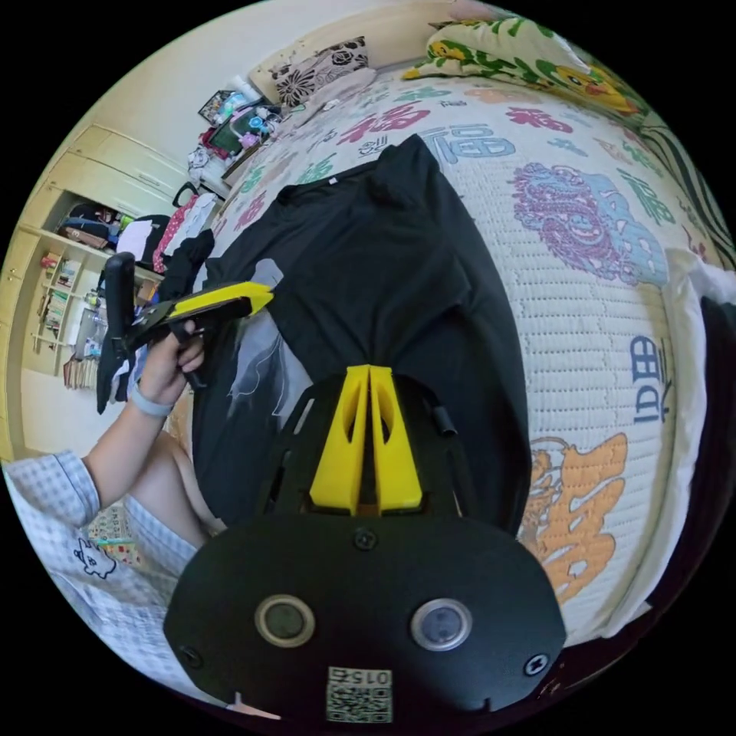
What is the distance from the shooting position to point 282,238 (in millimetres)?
273

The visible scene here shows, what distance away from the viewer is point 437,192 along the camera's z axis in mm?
161

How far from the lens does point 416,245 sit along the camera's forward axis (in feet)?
0.553

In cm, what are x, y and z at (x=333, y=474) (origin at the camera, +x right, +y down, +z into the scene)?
(-1.0, 3.3, 6.5)

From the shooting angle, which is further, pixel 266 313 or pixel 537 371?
pixel 266 313

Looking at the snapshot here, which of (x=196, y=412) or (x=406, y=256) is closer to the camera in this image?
(x=406, y=256)

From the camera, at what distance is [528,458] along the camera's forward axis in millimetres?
108

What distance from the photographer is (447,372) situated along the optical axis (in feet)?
0.479

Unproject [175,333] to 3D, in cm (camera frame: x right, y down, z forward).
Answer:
(-20.1, -4.2, 17.5)

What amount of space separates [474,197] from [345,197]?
162mm

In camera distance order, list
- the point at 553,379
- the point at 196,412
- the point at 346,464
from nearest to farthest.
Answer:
the point at 346,464 → the point at 553,379 → the point at 196,412

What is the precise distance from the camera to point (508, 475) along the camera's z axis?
11.3 cm

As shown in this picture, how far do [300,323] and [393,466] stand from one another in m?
0.184

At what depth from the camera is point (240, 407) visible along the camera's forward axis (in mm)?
252

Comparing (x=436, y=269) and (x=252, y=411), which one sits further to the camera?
(x=252, y=411)

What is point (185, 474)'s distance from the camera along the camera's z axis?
340 millimetres

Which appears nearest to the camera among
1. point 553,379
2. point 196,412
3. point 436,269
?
point 553,379

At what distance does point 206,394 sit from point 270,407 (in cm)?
18.3

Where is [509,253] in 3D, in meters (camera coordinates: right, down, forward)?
(0.114, -0.095, 0.133)

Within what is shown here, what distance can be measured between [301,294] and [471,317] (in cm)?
17.4

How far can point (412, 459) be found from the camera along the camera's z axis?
70mm

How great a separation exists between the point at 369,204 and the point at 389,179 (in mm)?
37
